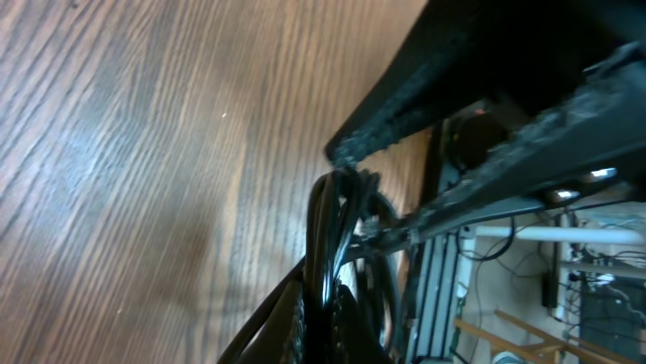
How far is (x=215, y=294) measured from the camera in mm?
252

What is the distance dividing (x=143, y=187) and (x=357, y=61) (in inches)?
9.18

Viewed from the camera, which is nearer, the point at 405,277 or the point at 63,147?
the point at 63,147

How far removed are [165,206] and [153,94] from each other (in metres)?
0.083

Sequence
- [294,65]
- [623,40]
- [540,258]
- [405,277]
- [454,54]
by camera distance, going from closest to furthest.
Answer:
[623,40], [454,54], [294,65], [405,277], [540,258]

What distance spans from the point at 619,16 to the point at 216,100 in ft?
0.803

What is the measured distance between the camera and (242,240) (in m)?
0.266

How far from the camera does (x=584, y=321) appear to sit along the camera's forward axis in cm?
204.5

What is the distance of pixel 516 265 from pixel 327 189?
205.3 cm

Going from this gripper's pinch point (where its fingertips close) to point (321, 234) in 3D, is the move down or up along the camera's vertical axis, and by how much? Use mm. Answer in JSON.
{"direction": "up", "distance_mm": 19}

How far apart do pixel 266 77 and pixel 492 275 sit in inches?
69.80

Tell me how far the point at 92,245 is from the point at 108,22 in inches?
6.10

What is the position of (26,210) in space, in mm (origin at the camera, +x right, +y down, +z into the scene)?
(-183, 17, 200)

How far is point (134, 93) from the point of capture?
23.5cm

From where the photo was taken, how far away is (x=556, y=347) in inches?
58.82

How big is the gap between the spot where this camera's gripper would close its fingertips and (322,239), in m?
0.017

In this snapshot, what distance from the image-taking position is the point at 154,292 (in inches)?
9.10

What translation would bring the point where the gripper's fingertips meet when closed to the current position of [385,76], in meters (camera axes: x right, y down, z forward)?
(0.021, -0.069, 0.013)

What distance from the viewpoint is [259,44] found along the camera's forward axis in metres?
0.286

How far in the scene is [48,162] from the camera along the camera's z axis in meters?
0.207

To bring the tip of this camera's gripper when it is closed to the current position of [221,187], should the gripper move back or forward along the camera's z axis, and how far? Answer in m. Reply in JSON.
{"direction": "forward", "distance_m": 0.165}

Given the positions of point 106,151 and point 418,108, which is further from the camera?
point 106,151

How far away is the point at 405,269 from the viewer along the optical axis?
347mm

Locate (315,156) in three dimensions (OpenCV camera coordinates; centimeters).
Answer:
(-0.8, -2.4, 30.5)

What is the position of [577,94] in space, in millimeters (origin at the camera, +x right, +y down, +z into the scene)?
(61, -21, 79)

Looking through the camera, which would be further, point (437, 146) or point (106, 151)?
point (437, 146)

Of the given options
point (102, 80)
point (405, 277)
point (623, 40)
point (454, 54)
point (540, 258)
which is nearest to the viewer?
point (623, 40)
